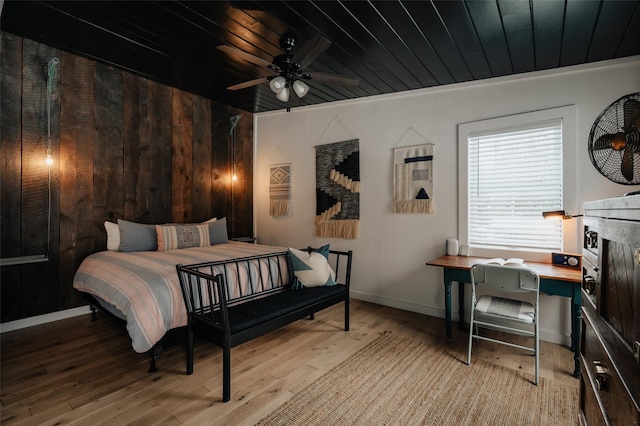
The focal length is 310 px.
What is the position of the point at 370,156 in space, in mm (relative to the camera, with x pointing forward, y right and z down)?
(3996, 643, -720)

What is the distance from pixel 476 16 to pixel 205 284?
2794 mm

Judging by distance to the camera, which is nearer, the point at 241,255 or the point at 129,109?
the point at 241,255

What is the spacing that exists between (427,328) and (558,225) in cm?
155

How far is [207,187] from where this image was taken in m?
4.54

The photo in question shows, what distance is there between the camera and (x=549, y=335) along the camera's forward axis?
112 inches

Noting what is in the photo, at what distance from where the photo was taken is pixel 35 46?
3.02 metres

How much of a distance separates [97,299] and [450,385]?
301 centimetres

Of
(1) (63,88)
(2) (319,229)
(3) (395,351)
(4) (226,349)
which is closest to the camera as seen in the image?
(4) (226,349)

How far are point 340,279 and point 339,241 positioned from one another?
1.71 feet

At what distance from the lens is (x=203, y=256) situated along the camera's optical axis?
3.02 m

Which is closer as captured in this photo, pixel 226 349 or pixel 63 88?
pixel 226 349

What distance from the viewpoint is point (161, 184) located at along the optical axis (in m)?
4.01

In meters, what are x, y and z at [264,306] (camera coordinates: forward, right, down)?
(2.41, -0.43, 0.72)

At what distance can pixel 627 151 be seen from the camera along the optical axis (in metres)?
2.12

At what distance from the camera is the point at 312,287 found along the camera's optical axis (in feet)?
9.66

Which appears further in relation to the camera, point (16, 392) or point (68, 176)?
point (68, 176)

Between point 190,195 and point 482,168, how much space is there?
363 centimetres

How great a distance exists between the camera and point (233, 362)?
2445mm

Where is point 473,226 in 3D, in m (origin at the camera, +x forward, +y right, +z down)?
(3.32, 1.62, 0.14)

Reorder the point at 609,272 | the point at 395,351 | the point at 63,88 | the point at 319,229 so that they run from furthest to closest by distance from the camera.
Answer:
the point at 319,229 > the point at 63,88 > the point at 395,351 > the point at 609,272

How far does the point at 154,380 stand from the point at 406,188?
3.03m

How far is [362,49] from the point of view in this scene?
2.77 metres
